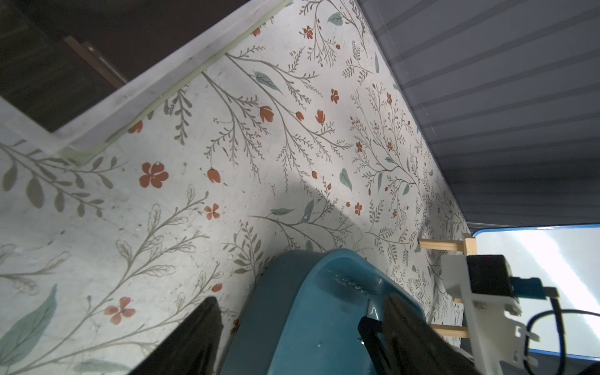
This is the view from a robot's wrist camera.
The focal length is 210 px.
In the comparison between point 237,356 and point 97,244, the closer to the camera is point 97,244.
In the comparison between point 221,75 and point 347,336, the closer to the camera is point 221,75.
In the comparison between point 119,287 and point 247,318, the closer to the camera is point 119,287.
